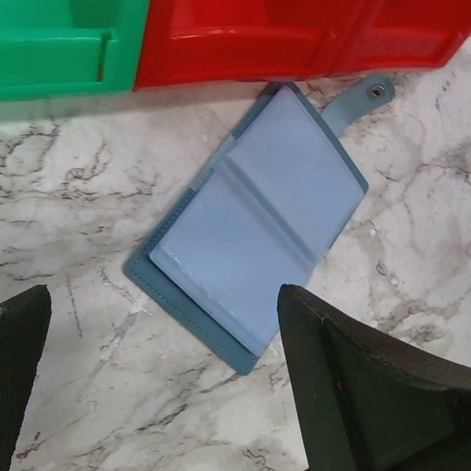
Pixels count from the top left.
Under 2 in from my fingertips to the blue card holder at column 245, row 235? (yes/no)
no

